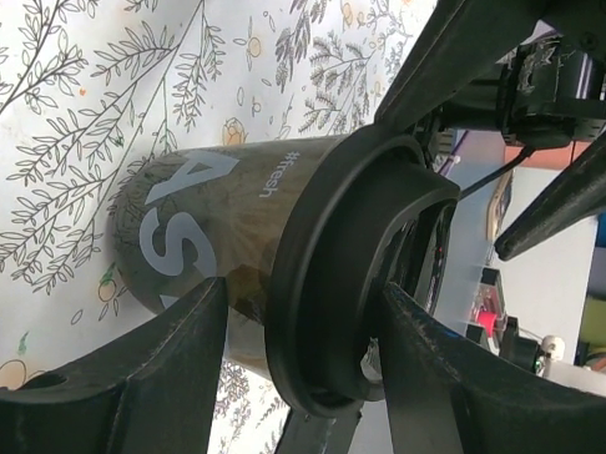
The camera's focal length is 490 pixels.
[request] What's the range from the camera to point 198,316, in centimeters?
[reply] 11
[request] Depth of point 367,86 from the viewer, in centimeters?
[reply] 35
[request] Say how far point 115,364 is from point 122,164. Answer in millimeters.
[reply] 117
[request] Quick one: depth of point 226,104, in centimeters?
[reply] 23
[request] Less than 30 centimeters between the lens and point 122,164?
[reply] yes
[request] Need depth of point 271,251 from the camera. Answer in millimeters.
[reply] 128
